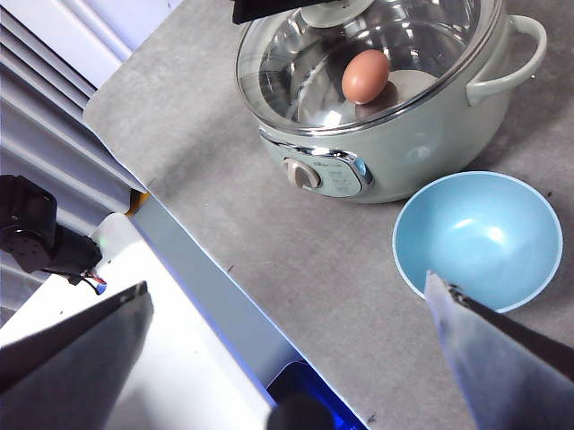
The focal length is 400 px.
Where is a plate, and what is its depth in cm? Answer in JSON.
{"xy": [480, 237], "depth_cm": 35.2}
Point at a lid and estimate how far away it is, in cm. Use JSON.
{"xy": [297, 62], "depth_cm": 45.2}
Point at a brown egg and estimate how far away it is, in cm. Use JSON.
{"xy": [366, 76], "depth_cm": 39.6}
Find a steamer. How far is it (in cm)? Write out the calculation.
Location: (403, 153)
Opposite edges: (246, 102), (508, 102)
Size in the image = 508 - 246 = 262 px
Actual size: about 23.0 cm
Depth = focal length * actual size / size in the image = 400 * 23.0 / 262 = 35.1 cm
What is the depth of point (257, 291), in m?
0.437
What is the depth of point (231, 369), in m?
0.417
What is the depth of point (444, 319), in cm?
12.3
